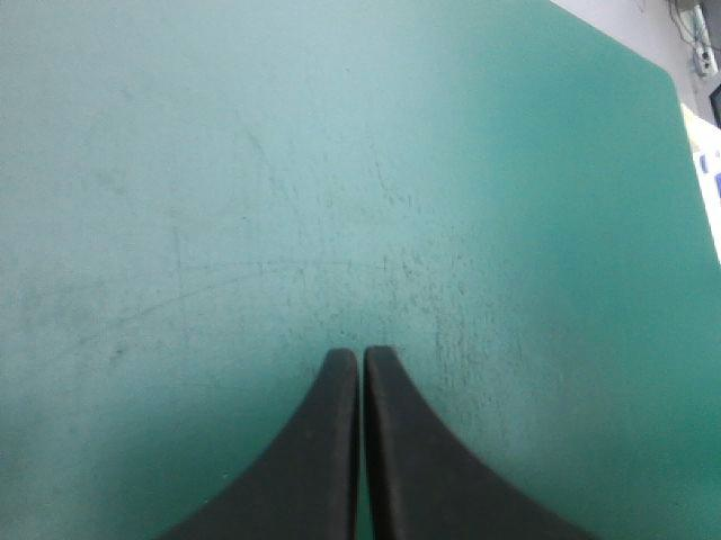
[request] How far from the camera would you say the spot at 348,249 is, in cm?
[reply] approximately 37.2 cm
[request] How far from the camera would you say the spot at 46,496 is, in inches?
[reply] approximately 9.3 in
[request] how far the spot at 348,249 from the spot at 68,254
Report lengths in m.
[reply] approximately 0.169 m
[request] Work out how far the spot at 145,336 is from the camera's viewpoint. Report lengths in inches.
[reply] approximately 10.9 in
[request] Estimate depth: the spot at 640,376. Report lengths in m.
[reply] approximately 0.569 m
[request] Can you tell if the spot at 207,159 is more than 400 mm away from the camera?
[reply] no
